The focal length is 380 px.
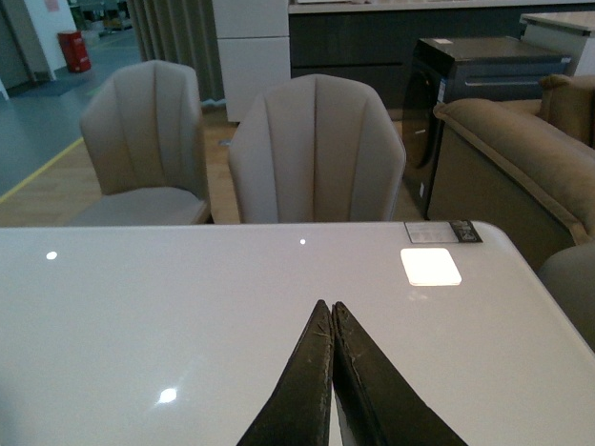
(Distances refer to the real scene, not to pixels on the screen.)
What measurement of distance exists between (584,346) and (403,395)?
61.3 centimetres

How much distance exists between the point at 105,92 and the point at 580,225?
59.54 inches

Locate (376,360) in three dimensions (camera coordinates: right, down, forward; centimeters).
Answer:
(1.6, 2.8, 7.6)

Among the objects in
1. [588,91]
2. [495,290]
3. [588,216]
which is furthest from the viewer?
[588,91]

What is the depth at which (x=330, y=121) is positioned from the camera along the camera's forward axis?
1004 millimetres

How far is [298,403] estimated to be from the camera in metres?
0.065

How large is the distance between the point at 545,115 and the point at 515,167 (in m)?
0.497

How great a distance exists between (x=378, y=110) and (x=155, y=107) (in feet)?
2.675

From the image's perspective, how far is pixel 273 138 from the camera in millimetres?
1005

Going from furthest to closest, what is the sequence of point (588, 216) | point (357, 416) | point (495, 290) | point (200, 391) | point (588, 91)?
point (588, 91) → point (588, 216) → point (495, 290) → point (200, 391) → point (357, 416)

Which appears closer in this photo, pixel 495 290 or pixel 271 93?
pixel 495 290

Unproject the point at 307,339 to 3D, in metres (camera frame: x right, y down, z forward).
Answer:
(0.002, 0.025, 0.082)

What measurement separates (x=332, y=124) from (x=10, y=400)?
85.0 centimetres

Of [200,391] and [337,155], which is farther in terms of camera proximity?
[337,155]

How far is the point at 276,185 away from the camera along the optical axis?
1.045 m

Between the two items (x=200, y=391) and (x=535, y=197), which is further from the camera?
(x=535, y=197)

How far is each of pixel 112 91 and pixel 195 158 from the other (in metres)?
0.369

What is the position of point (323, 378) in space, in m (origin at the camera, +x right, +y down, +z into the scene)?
(0.005, 0.029, 0.071)

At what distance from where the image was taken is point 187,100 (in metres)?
1.292

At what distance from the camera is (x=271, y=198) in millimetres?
1048

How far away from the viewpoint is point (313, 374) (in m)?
0.072

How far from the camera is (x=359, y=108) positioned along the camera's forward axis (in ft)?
3.233

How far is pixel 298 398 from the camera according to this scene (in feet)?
0.217
